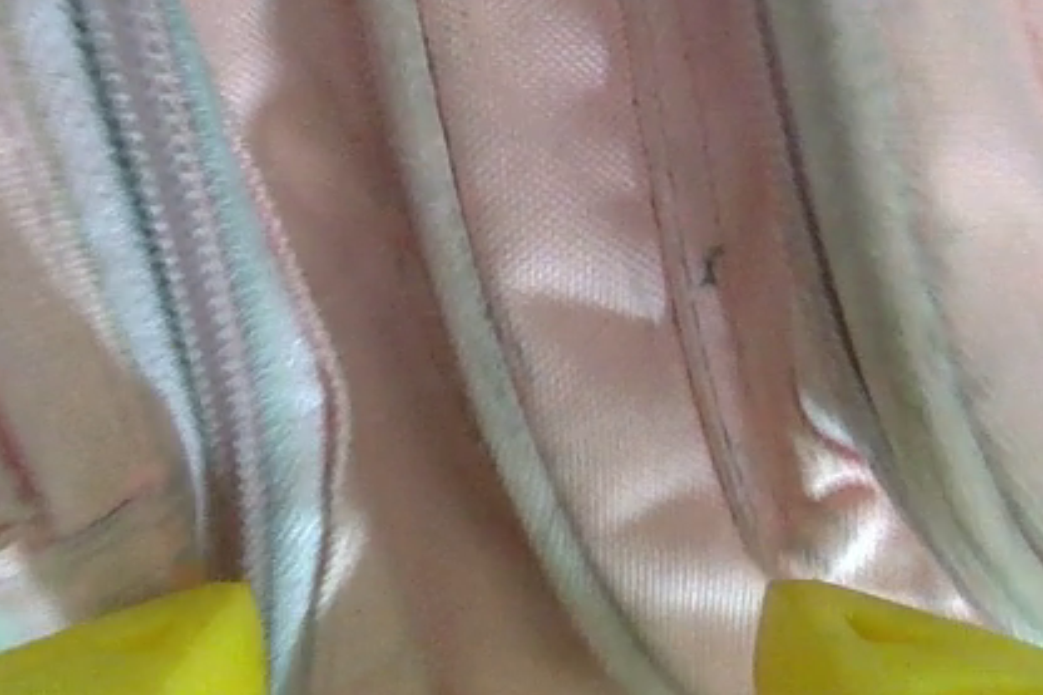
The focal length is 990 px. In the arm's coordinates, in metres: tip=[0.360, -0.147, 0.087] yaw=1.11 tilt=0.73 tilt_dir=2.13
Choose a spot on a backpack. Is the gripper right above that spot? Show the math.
Backpack: at (537, 217)
Where the gripper would land: (442, 594)
Error right in the image: about 0.004 m
Error up in the image: about 0.040 m
Image right, in the arm's axes = (cos(yaw), sin(yaw)) = (cos(1.11), sin(1.11)) = (0.445, 0.896)
Image up, in the arm's axes = (-sin(yaw), cos(yaw)) = (-0.896, 0.445)
Move = error right * image right + error up * image up = 0.004 * (0.445, 0.896) + 0.040 * (-0.896, 0.445) = (-0.034, 0.021) m
Goal = tip + move = (0.360, -0.147) + (-0.034, 0.021) = (0.326, -0.126) m
Length of the move = sqrt((-0.034)^2 + 0.021^2) = 0.040 m
Lined up (within 0.02 m)? 0.040 >= 0.02, so no
